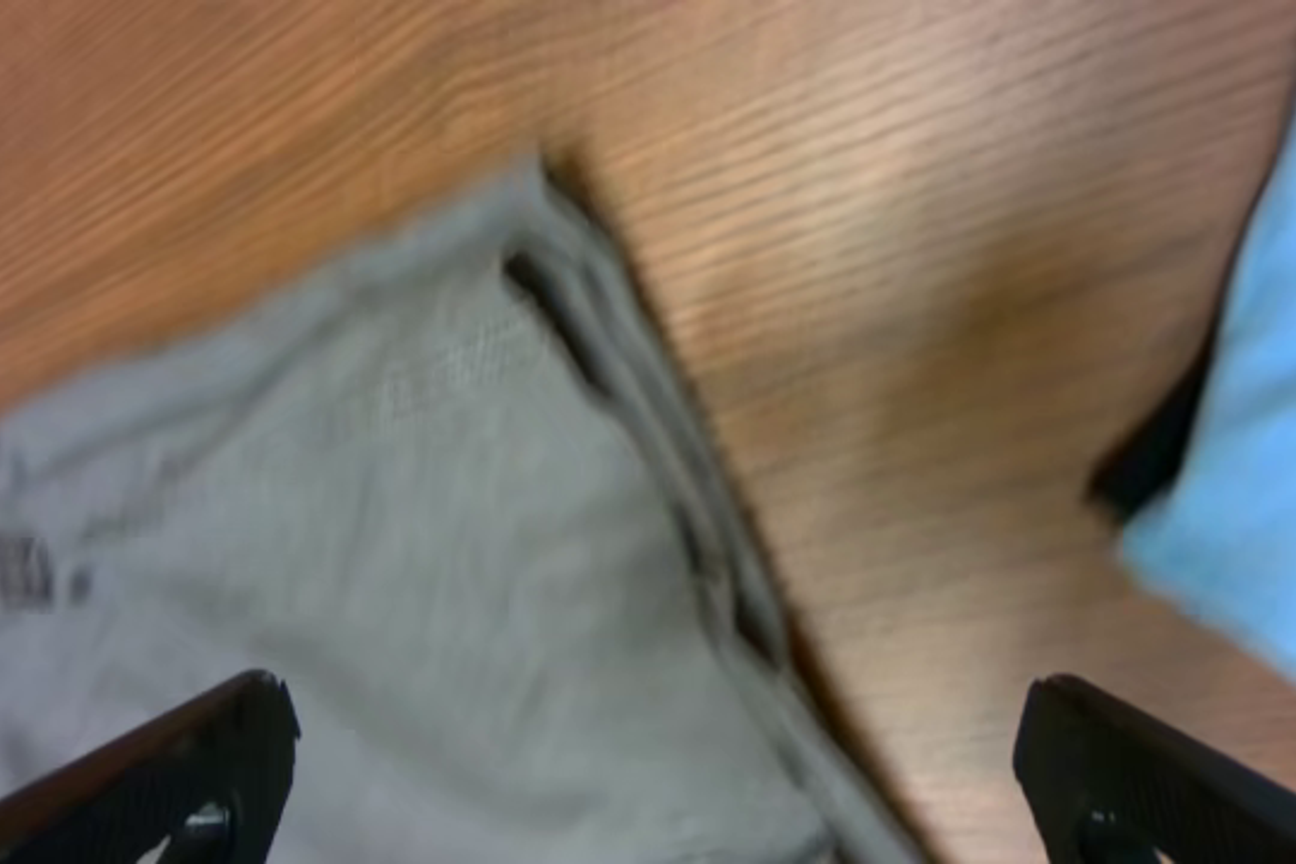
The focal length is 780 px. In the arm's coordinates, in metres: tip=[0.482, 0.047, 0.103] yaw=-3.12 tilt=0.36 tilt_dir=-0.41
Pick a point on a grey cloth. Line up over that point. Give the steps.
Grey cloth: pixel (344, 500)
Going straight down, the gripper lands at: (798, 455)
Error right in the image ≈ -0.142 m
Error up in the image ≈ -0.032 m
Image right, in the arm's axes = (cos(yaw), sin(yaw)) = (cos(-3.12), sin(-3.12)) = (-1.000, -0.022)
Image up, in the arm's axes = (-sin(yaw), cos(yaw)) = (0.022, -1.000)
Move = error right × image right + error up × image up = -0.142 × (-1.000, -0.022) + (-0.032) × (0.022, -1.000) = (0.141, 0.035) m
Target = tip + move = (0.482, 0.047) + (0.141, 0.035) = (0.623, 0.082) m
Distance to move = √(0.141² + 0.035²) = 0.145 m
Lined up to begin with (within 0.02 m)? 0.145 ≥ 0.02, so no
